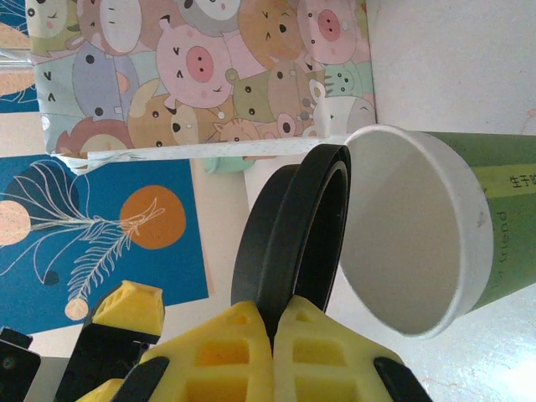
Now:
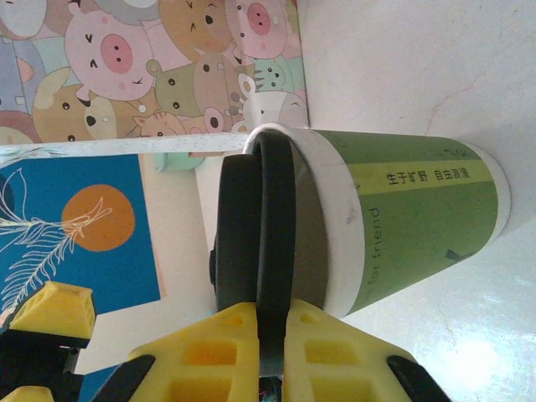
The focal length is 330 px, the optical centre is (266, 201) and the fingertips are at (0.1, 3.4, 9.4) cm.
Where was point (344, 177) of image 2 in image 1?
[471, 180]
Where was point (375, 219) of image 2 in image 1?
[503, 223]
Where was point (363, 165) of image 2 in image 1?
[486, 168]
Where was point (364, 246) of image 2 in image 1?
[493, 251]
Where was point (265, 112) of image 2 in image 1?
[335, 117]
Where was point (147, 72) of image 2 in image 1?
[226, 80]
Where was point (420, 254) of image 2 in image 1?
[530, 260]
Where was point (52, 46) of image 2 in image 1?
[145, 60]
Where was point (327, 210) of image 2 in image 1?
[457, 215]
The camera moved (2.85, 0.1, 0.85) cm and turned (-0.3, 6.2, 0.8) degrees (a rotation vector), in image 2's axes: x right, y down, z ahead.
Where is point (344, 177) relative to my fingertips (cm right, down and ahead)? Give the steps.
Match in image 1: (471, 180)
Lens distortion: small
Without the rotation = (471, 180) rotated by (0.3, -6.2, -0.8) degrees = (424, 177)
Shift in x = 424 - 344 = 80 px
Pixels from centre = 424 - 266 = 158 px
Depth = (focal length · move right - pixels from centre · move ahead) / shift = (330 · 2.85 - 158 · 0.85) / 80 = (940.5 - 134.3) / 80 = 806.2 / 80 = 10.1 cm
Right of the camera = (x - centre x) · depth / focal length = (344 - 266) · 10.1 / 330 = 2.4 cm
Down from the camera = (y - centre y) · depth / focal length = (177 - 201) · 10.1 / 330 = -0.7 cm
Offset = (right, down, depth) - fingertips = (2.4, -0.7, 10.1) - (0.1, 3.4, 9.4) = (2.3, -4.1, 0.7) cm
Between the fingers? no
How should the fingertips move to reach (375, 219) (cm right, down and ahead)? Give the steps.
Match in image 1: (503, 223)
Lens distortion: small
Without the rotation = (503, 223) rotated by (0.3, -6.2, -0.8) degrees = (453, 217)
Shift in x = 453 - 375 = 78 px
Pixels from centre = 453 - 266 = 187 px
Depth = (focal length · move right - pixels from centre · move ahead) / shift = (330 · 2.85 - 187 · 0.85) / 78 = (940.5 - 158.95) / 78 = 781.55 / 78 = 10.0 cm
Right of the camera = (x - centre x) · depth / focal length = (375 - 266) · 10.0 / 330 = 3.3 cm
Down from the camera = (y - centre y) · depth / focal length = (219 - 201) · 10.0 / 330 = 0.5 cm
Offset = (right, down, depth) - fingertips = (3.3, 0.5, 10.0) - (0.1, 3.4, 9.4) = (3.2, -2.9, 0.6) cm
Between the fingers? no
